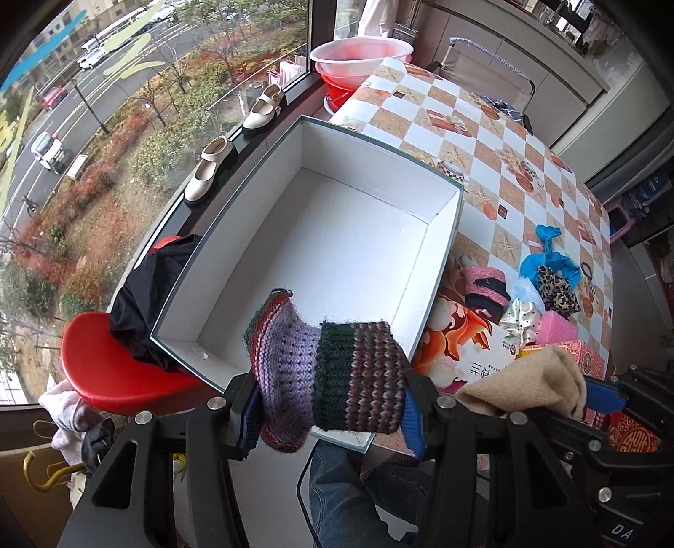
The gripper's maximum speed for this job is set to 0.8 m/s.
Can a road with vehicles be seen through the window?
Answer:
Yes, a road with vehicles is visible outside the window.
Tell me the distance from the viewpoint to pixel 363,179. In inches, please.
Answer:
12.4 inches
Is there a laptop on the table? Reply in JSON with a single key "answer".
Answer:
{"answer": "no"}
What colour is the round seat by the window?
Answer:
Bright red
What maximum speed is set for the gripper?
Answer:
The gripper's maximum speed is set to 0.8 m/s.
